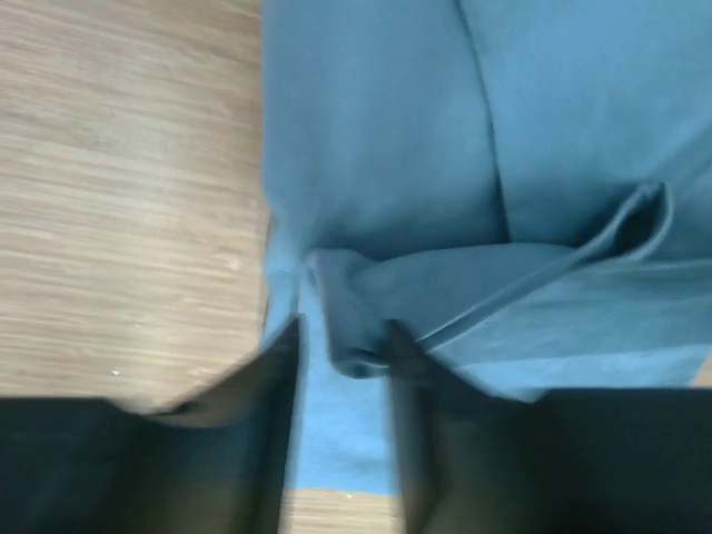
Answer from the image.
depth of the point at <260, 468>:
6.5 cm
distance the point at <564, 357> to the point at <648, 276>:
5.1 cm
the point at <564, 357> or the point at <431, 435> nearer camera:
the point at <431, 435>
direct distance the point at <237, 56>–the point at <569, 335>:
17.8 cm
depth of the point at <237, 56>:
15.0 cm
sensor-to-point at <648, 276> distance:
19.0 cm
